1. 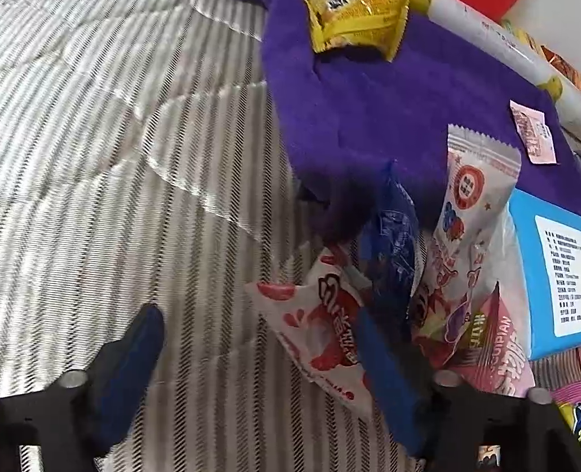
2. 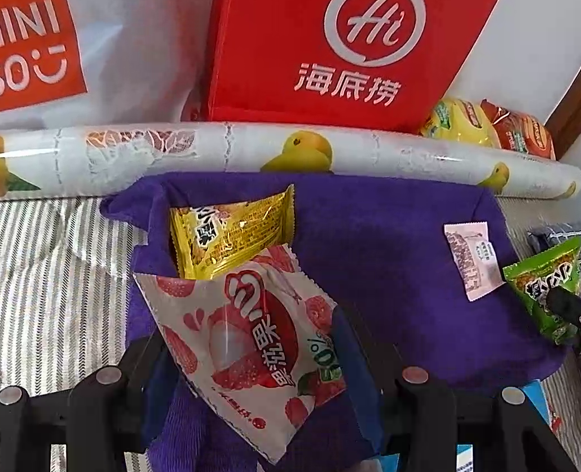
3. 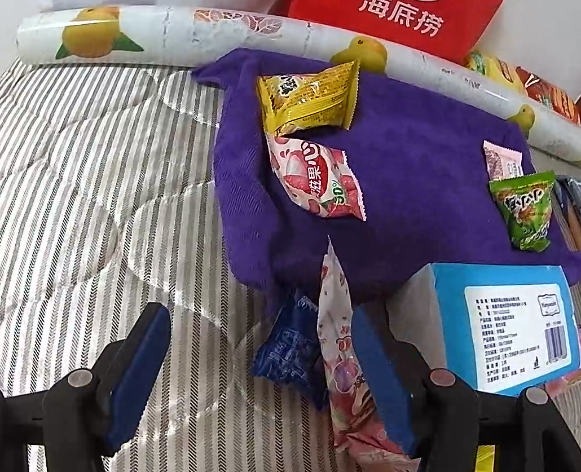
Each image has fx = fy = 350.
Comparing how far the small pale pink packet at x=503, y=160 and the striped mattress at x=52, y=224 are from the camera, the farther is the small pale pink packet.
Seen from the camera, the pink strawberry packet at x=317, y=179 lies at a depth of 24 centimetres.
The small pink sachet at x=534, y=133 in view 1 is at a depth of 29 centimetres.
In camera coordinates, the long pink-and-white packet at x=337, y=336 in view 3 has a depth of 16 centimetres.
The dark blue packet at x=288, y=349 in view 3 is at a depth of 17 centimetres.
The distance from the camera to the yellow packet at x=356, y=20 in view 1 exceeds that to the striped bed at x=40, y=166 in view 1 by 7 centimetres.
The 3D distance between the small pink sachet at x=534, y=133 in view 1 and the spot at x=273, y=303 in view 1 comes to 34 centimetres.
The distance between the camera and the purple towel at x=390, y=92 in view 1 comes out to 24 centimetres.
